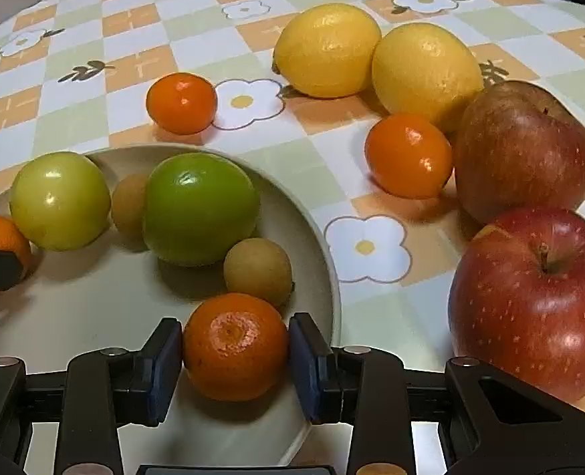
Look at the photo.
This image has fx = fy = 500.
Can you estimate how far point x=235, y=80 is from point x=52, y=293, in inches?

7.4

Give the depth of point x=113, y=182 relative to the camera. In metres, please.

0.240

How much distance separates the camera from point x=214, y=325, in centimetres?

13.9

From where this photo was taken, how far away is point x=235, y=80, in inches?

12.7

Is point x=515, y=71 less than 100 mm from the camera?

no

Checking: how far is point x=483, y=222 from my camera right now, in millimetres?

196

